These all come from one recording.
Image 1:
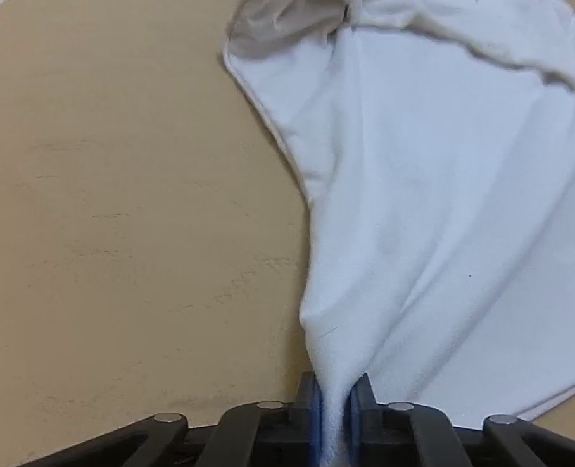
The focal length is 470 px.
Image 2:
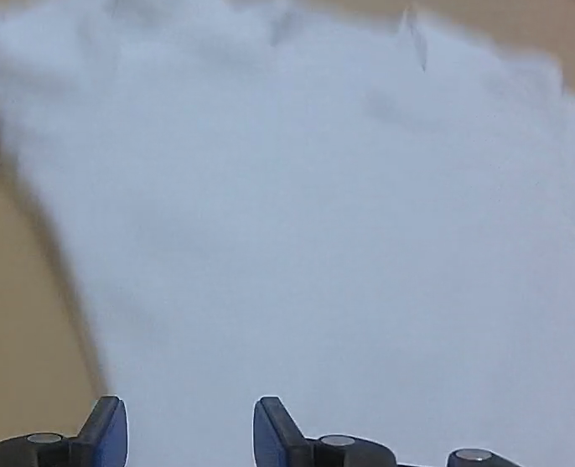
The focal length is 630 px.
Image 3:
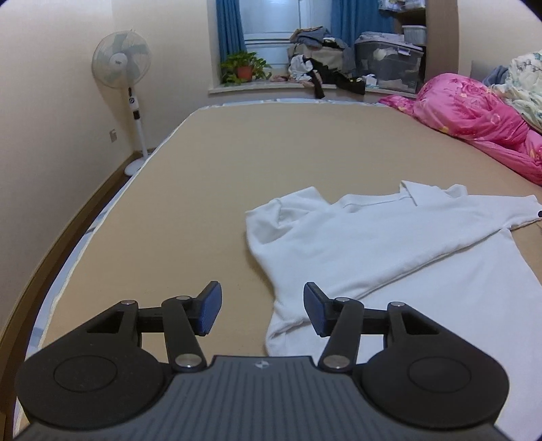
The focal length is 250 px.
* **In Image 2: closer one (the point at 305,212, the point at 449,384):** the point at 449,384
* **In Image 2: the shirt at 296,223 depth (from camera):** 305 millimeters
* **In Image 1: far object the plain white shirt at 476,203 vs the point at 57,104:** the point at 57,104
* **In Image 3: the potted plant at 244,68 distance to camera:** 1973 millimeters
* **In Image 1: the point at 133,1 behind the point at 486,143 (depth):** 107 millimeters
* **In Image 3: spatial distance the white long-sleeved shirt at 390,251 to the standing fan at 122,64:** 1911 millimeters
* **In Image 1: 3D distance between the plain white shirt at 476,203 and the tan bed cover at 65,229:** 230 millimeters
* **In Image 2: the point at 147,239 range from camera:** 265 millimeters
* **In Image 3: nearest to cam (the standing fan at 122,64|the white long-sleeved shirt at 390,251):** the white long-sleeved shirt
